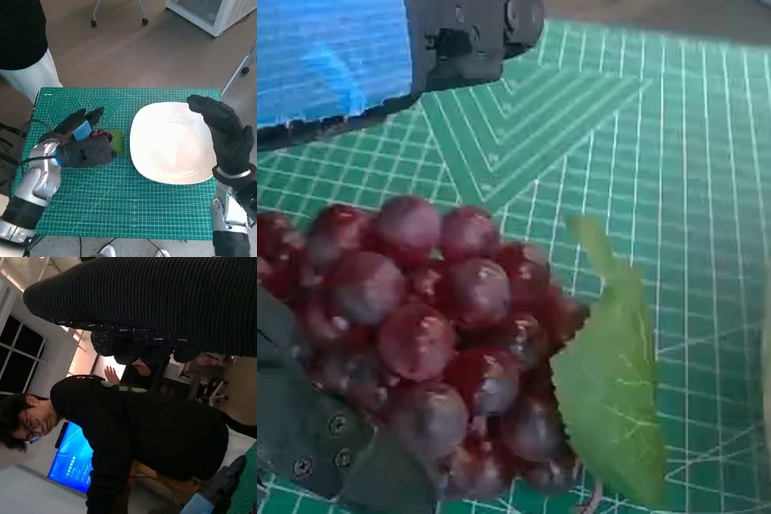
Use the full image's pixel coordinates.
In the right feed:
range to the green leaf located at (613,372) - 161 mm.
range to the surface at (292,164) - 265 mm.
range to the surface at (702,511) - 194 mm.
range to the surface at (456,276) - 170 mm.
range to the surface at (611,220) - 263 mm.
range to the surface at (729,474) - 202 mm.
